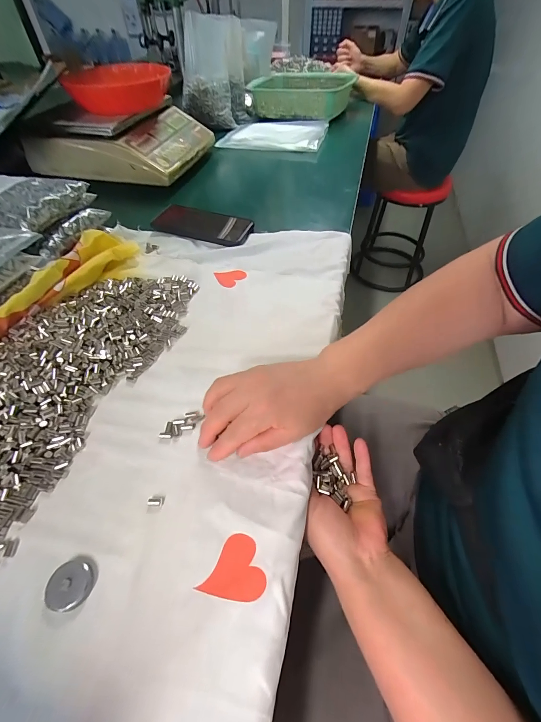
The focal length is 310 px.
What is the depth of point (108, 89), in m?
0.609
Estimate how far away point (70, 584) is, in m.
0.217
